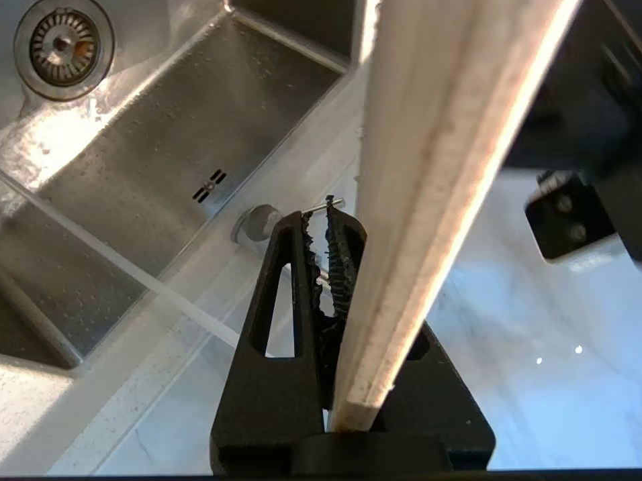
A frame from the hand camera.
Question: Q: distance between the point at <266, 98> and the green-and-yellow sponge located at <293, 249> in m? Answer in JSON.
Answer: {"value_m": null}

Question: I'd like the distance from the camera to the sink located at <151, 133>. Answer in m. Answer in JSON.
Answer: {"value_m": 0.528}

